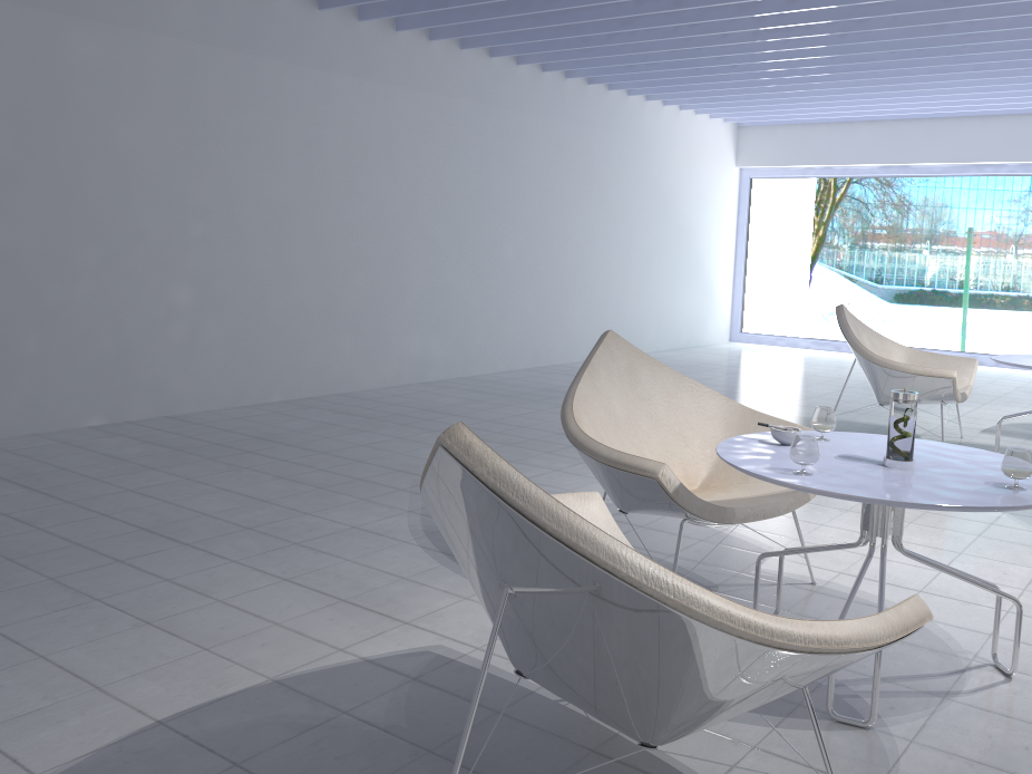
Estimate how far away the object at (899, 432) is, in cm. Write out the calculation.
Endpoints: (905, 390), (897, 464)
Real size ≈ 18.4 cm
Size in the image = √((905 − 897)² + (464 − 390)²) = 74 px
Focal length ≈ 990 px
Depth = focal length × real size ÷ size in the image = 990 × 18.4 ÷ 74 = 246.2 cm
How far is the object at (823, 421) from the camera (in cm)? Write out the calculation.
Endpoints: (823, 406), (823, 439)
Real size ≈ 9.3 cm
Size in the image = 439 − 406 = 33 px
Depth = focal length × real size ÷ size in the image = 990 × 9.3 ÷ 33 = 279.0 cm
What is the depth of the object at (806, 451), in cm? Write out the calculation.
Endpoints: (804, 433), (804, 474)
Real size ≈ 9.6 cm
Size in the image = 474 − 433 = 41 px
Depth = focal length × real size ÷ size in the image = 990 × 9.6 ÷ 41 = 231.8 cm
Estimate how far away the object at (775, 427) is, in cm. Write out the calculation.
Endpoints: (757, 424), (797, 431)
Real size ≈ 11.0 cm
Size in the image = √((797 − 757)² + (431 − 424)²) = 41 px
Depth = focal length × real size ÷ size in the image = 990 × 11.0 ÷ 41 = 265.6 cm
